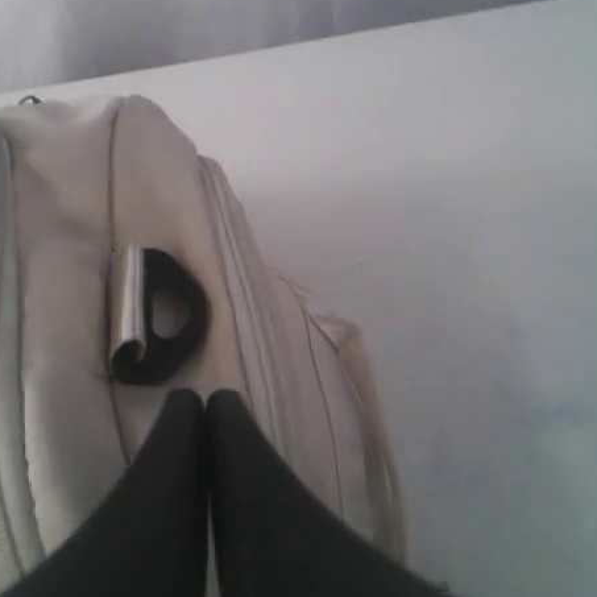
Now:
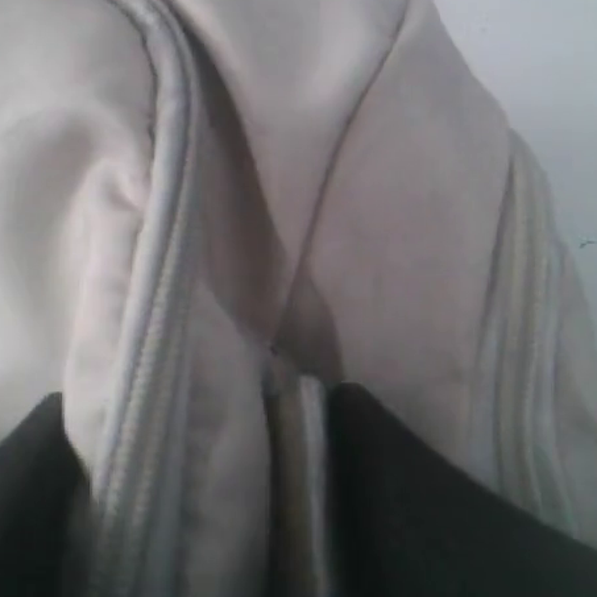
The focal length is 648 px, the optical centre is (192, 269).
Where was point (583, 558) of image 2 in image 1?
on the gripper
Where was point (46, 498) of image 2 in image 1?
on the gripper
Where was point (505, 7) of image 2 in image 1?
[297, 132]
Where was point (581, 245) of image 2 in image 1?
[353, 272]
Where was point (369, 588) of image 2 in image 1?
on the gripper
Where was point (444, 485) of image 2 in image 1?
on the gripper
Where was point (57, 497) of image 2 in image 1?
on the gripper
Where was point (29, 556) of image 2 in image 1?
on the gripper
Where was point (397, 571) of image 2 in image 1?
on the gripper
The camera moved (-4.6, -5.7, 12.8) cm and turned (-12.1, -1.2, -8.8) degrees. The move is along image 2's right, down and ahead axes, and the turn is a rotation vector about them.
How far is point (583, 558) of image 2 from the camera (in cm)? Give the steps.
Same point in image 1: it moves with the camera, so can't triangulate
Estimated depth ≈ 6.5 cm
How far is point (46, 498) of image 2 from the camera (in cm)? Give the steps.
Same point in image 1: it moves with the camera, so can't triangulate
Estimated depth ≈ 9.3 cm
